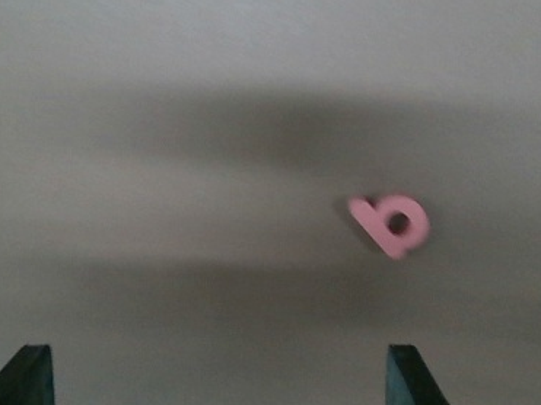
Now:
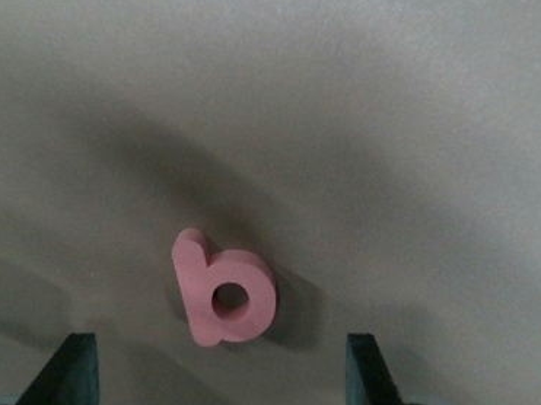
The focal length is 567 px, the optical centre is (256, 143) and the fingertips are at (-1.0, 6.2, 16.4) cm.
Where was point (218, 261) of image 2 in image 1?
[382, 203]
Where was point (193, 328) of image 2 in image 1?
[382, 246]
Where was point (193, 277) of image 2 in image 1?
[369, 220]
